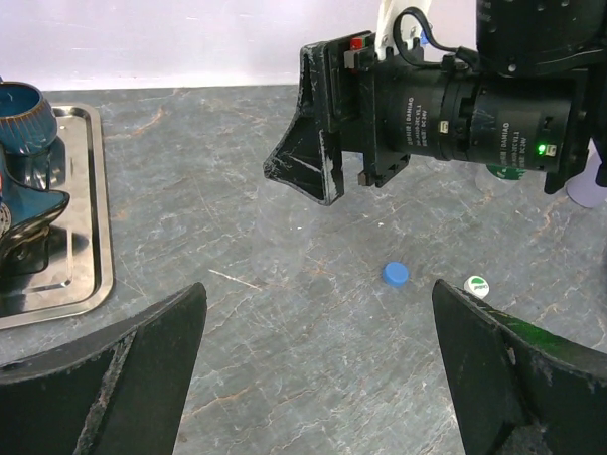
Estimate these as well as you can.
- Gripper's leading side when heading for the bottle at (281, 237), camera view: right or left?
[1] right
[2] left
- 2
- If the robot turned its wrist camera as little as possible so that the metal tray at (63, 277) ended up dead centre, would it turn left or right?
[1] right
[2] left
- 2
